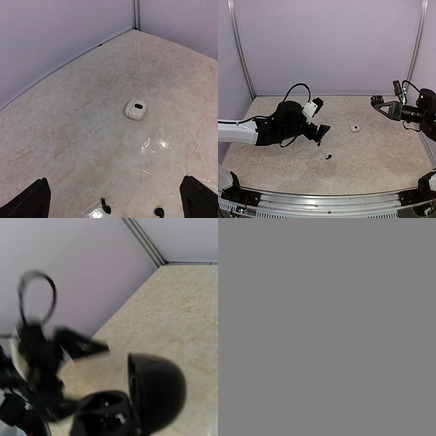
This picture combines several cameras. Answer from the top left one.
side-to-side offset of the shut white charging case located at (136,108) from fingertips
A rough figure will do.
right 0.05 m
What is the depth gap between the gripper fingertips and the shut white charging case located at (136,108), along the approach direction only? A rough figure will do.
0.26 m
